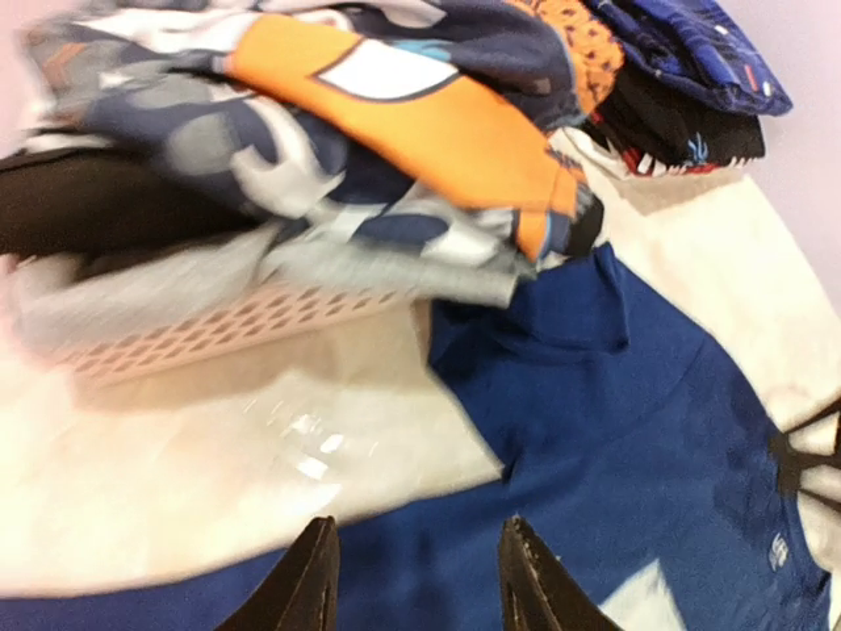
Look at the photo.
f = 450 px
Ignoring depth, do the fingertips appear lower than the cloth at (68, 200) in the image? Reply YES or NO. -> YES.
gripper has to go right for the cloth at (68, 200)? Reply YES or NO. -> NO
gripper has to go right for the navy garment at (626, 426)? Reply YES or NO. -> YES
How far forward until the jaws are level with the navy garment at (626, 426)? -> 14.7 cm.
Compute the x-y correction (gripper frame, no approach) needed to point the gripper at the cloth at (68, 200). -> 11.6 cm to the left / 7.1 cm up.
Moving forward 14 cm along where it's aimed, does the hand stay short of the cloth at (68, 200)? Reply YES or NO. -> NO
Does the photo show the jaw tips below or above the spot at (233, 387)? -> Below.
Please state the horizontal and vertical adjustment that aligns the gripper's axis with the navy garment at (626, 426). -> 13.6 cm to the right / 9.4 cm down.
